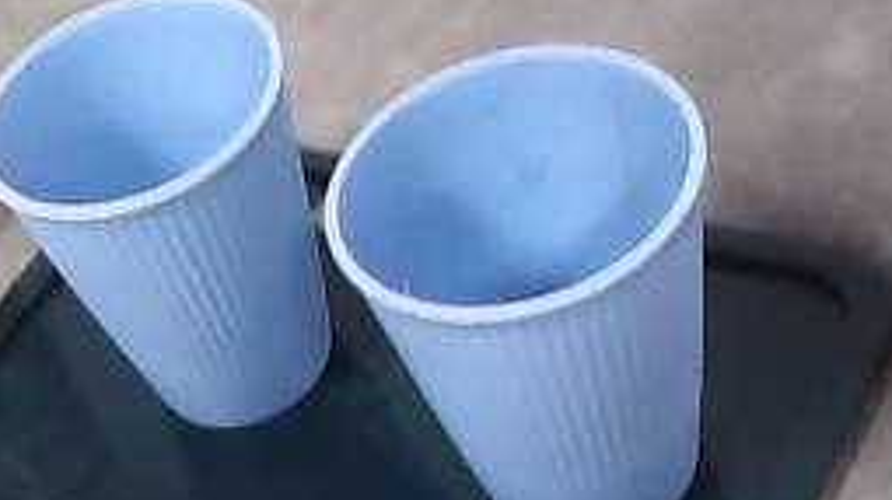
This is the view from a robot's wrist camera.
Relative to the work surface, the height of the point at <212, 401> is 17 mm.
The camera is 355 mm above the work surface.
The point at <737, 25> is 0 mm above the work surface.
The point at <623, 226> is 66 mm above the work surface.
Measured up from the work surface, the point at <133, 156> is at 69 mm.
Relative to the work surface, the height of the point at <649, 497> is 17 mm.
